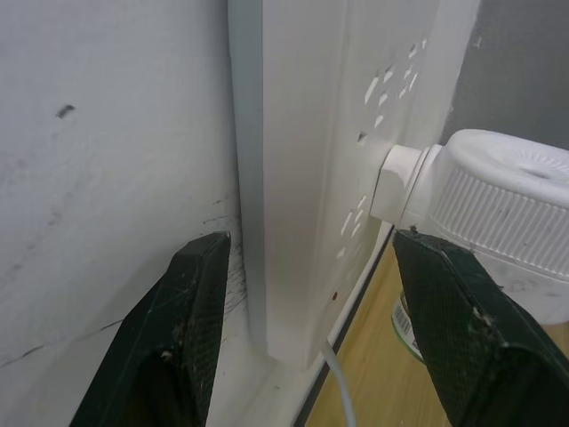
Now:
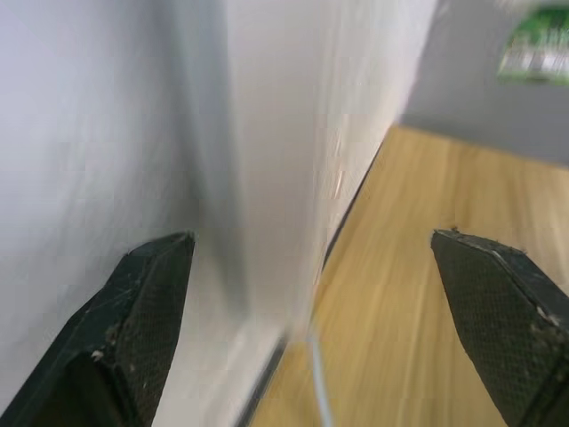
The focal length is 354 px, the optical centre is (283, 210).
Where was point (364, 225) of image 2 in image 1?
hidden
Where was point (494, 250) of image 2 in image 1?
on the gripper
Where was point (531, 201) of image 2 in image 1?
out of view
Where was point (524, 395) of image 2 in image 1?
on the gripper
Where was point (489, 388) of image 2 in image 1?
on the gripper
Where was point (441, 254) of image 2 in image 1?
on the gripper
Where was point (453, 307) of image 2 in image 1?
on the gripper
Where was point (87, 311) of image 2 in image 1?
on the gripper
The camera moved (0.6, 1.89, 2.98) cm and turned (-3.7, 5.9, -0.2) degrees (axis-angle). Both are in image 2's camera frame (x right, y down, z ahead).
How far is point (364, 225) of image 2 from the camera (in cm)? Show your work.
In image 1: hidden, so can't triangulate
Depth by eye ~ 40.7 cm
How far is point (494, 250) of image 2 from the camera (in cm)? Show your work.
In image 1: it moves with the camera, so can't triangulate
Depth by eye ~ 7.8 cm
